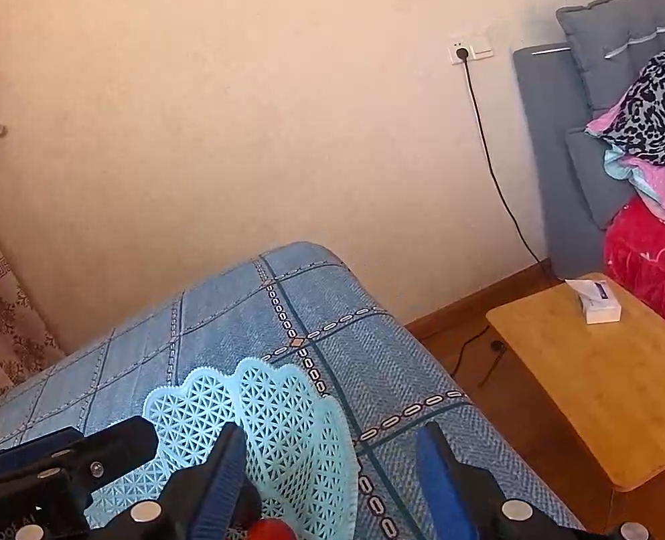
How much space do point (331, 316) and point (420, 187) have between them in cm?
98.0

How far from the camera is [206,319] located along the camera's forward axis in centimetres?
45.2

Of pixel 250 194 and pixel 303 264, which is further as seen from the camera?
pixel 250 194

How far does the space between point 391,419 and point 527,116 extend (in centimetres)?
133.5

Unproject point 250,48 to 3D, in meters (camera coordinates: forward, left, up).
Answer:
(1.005, 0.218, 0.619)

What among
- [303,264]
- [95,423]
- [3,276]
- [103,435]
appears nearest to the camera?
[103,435]

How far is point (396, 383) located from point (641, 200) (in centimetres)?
117.8

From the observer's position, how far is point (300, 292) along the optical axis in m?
0.425

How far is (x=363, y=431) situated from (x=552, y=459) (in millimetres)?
809

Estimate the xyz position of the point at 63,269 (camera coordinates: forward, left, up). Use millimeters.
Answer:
(1060, 812, 30)

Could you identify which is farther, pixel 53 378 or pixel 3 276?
pixel 3 276

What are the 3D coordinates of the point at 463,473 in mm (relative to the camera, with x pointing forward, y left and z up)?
(86, -32, -48)

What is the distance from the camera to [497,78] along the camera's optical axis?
1.187 metres

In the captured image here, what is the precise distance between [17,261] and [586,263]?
1.875 metres

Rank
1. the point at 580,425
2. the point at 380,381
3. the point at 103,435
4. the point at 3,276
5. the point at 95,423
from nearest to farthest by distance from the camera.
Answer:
1. the point at 103,435
2. the point at 380,381
3. the point at 95,423
4. the point at 580,425
5. the point at 3,276

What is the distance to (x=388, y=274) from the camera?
1.342m

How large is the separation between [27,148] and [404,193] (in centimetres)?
114.9

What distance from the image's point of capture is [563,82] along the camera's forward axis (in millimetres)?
1116

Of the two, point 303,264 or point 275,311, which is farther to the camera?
point 303,264

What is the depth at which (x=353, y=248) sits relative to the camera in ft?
4.200

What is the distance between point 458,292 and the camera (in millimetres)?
1437

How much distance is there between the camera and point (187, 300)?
534 mm

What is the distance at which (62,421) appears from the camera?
0.377 metres
